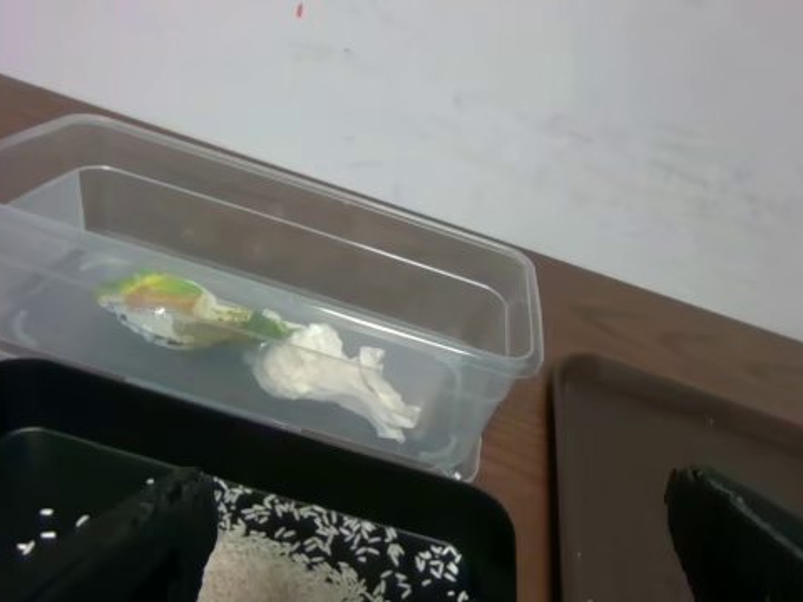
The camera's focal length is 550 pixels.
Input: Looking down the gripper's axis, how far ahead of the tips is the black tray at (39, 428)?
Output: 14.5 centimeters
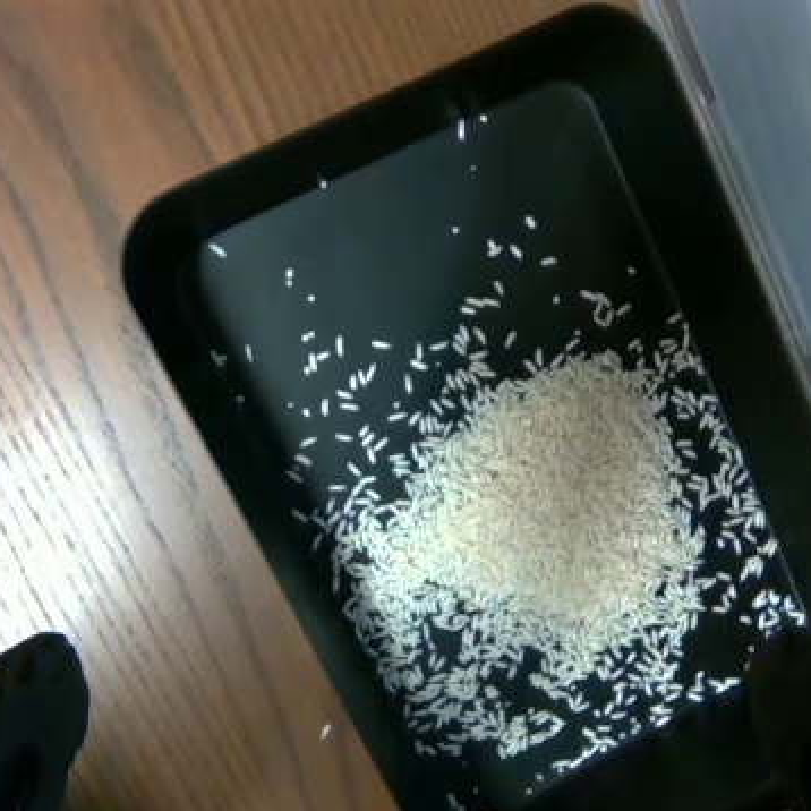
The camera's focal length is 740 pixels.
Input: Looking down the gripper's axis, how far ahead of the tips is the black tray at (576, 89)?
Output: 21.7 centimeters
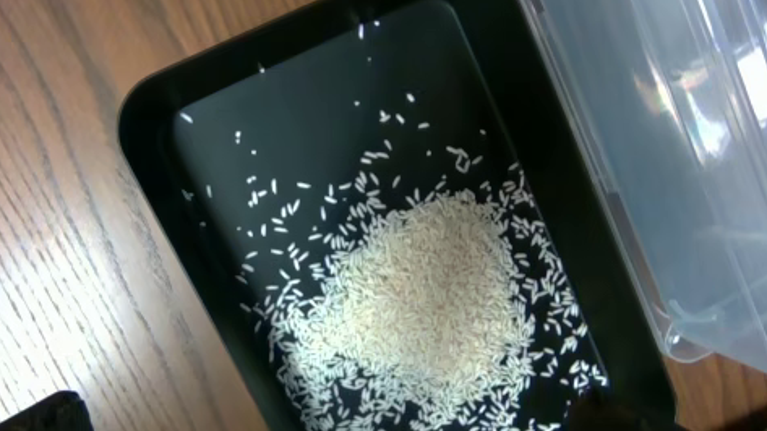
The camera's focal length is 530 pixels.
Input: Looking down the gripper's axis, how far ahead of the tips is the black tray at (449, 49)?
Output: 21.2 centimeters
